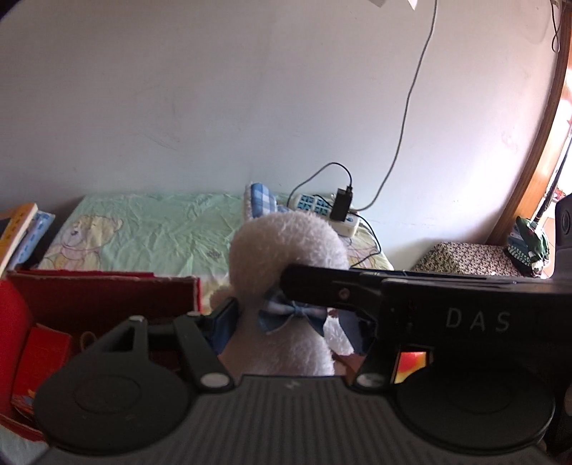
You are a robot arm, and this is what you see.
Can you see the open red box? Yep
camera to the spot at pixel [329, 196] distance pls
Use mm. Leave out the unit. 715
The spot at pixel [90, 237] from the spot at pixel [314, 73], distance (mm)? Leave out the unit. 620
white plush rabbit visible? Yep
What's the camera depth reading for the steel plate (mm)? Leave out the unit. Not in this picture
